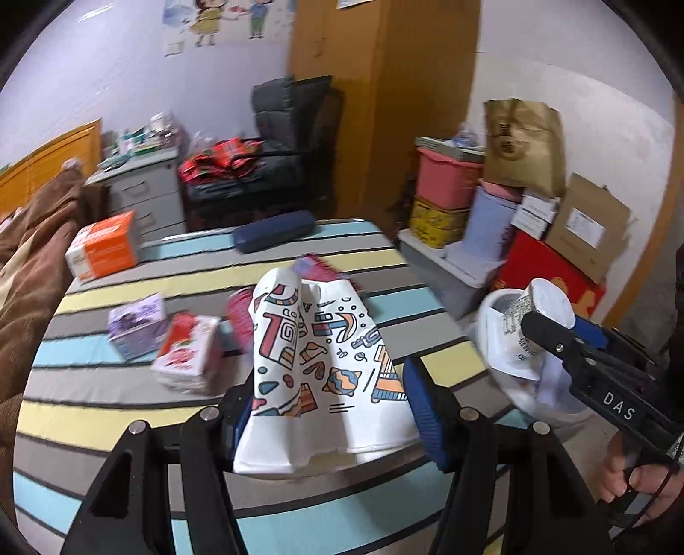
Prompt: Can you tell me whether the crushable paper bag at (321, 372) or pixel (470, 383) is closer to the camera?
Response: The crushable paper bag at (321, 372).

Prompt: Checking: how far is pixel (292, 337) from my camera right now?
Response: 0.089 m.

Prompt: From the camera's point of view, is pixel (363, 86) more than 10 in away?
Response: Yes.

